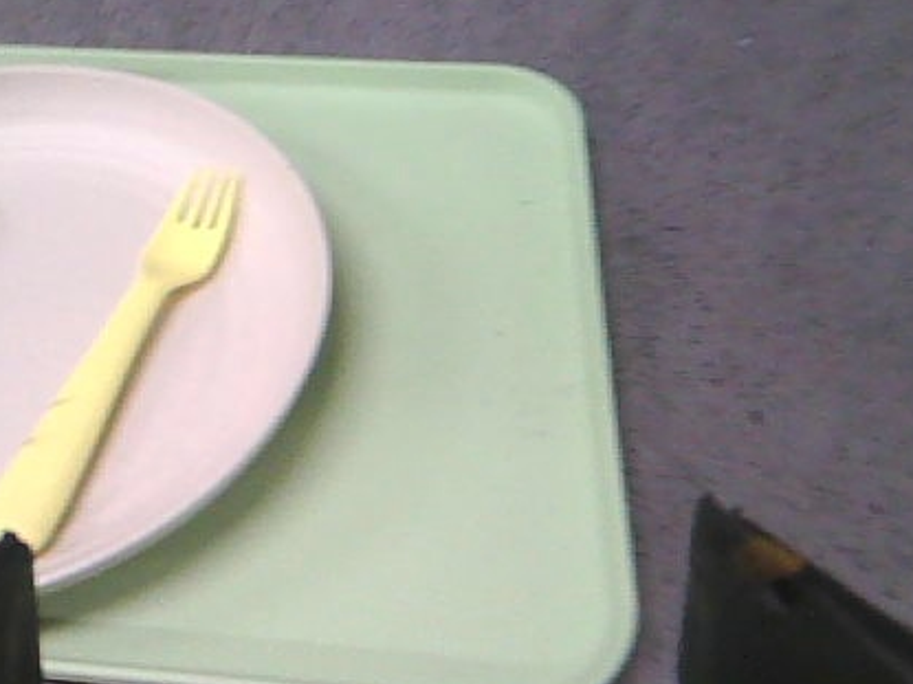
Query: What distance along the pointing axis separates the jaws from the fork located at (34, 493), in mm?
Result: approximately 174 millimeters
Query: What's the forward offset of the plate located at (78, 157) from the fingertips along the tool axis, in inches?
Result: approximately 12.2 inches
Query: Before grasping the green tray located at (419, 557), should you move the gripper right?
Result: yes
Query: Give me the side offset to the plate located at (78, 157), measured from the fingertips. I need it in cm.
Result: left: 10.2 centimeters
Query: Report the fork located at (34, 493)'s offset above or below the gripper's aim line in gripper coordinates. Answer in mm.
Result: down: 86 millimeters
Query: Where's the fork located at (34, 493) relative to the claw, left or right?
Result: left
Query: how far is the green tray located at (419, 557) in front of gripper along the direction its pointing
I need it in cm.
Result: approximately 16.0 centimeters
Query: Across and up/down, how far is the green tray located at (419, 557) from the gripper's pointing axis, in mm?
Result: right: 20 millimeters / down: 98 millimeters
